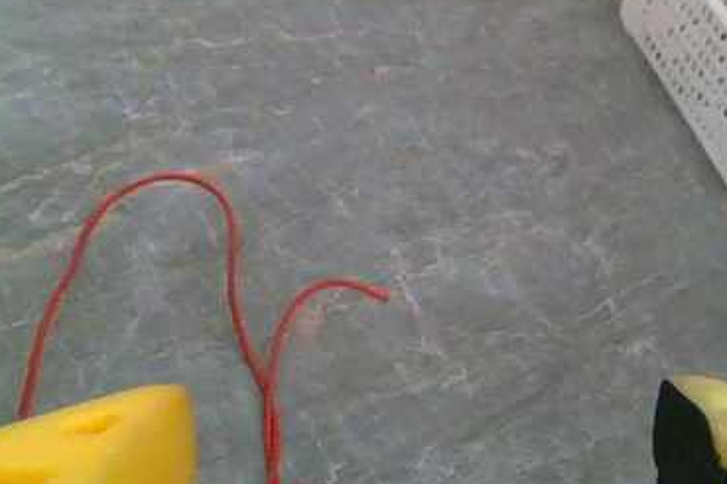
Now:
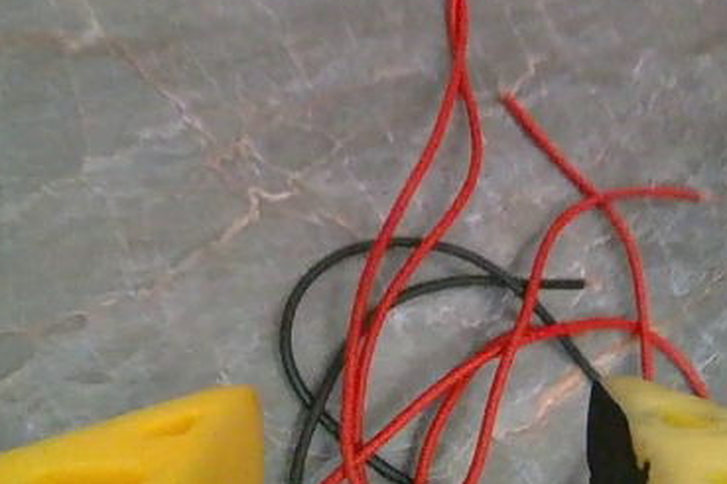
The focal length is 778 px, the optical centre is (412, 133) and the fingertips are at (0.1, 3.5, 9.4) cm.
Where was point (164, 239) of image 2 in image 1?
out of view
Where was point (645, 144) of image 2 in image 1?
out of view
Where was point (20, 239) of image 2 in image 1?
out of view
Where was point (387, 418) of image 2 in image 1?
out of view
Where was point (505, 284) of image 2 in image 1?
out of view
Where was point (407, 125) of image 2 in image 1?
out of view
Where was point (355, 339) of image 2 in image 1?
out of view
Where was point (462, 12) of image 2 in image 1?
[274, 435]
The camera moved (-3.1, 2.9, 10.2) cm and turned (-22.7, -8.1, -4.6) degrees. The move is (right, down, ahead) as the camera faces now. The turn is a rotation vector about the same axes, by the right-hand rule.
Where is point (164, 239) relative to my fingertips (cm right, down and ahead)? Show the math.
In image 1: out of view, so can't triangulate
Depth: about 20.9 cm
Right of the camera = (x - centre x) * depth / focal length = (164 - 412) * 20.9 / 778 = -6.7 cm
Down from the camera = (y - centre y) * depth / focal length = (239 - 133) * 20.9 / 778 = 2.8 cm
Offset = (right, down, depth) - fingertips = (-6.7, 2.8, 20.9) - (0.1, 3.5, 9.4) = (-6.8, -0.7, 11.5) cm
Would closing now pinch that exact spot? no
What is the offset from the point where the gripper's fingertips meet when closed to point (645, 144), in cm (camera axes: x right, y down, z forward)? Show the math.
In image 1: out of view, so can't triangulate
Depth: about 27.1 cm
Right of the camera = (x - centre x) * depth / focal length = (645 - 412) * 27.1 / 778 = 8.1 cm
Down from the camera = (y - centre y) * depth / focal length = (144 - 133) * 27.1 / 778 = 0.4 cm
Offset = (right, down, depth) - fingertips = (8.1, 0.4, 27.1) - (0.1, 3.5, 9.4) = (8.0, -3.1, 17.7) cm
Would closing now pinch that exact spot? no
